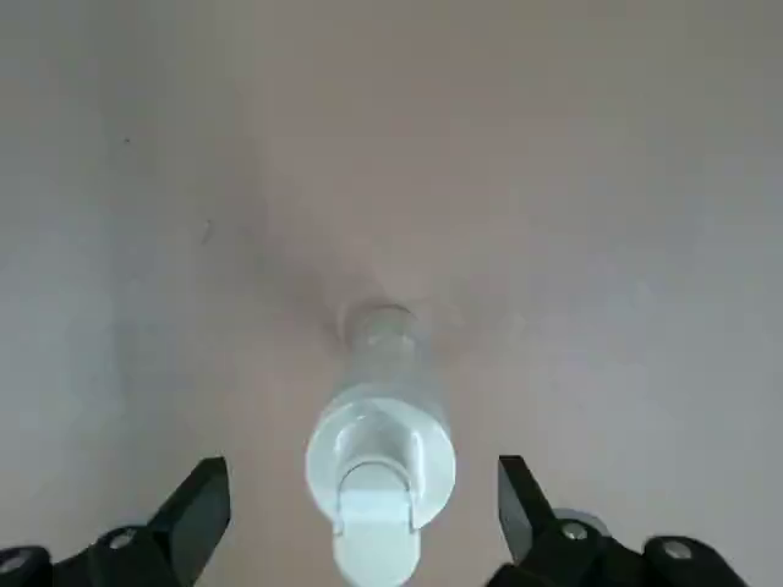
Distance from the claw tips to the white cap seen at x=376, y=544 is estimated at 2.8 centimeters.
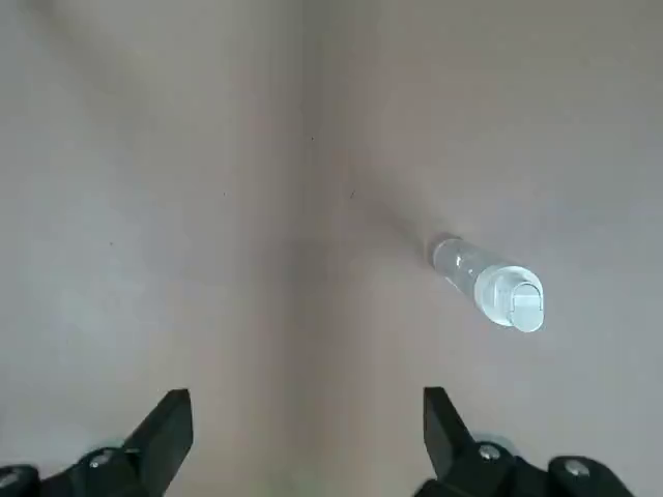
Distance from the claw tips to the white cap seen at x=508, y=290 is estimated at 27.1 centimeters.
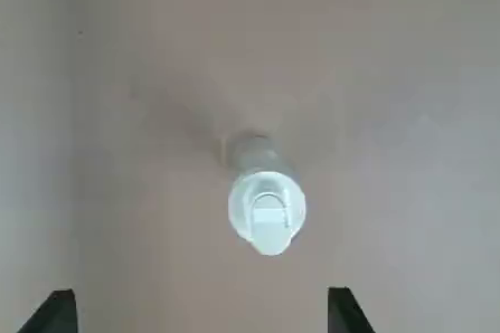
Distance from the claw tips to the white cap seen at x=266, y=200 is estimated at 15.4 centimeters.
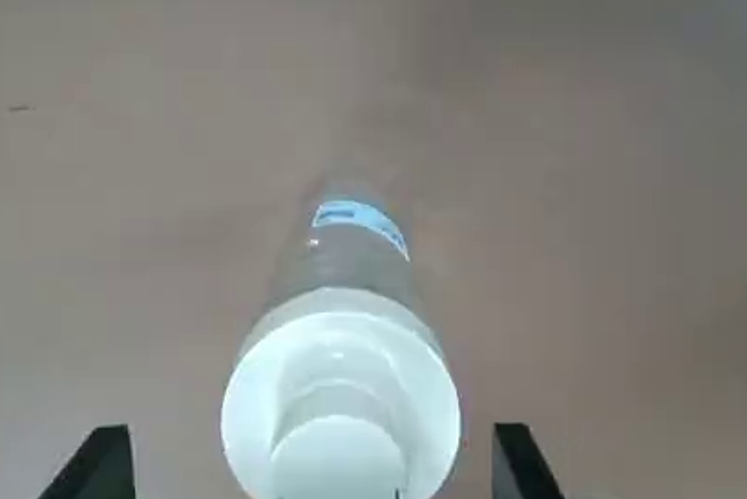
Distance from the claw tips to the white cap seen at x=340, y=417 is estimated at 2.3 centimeters.
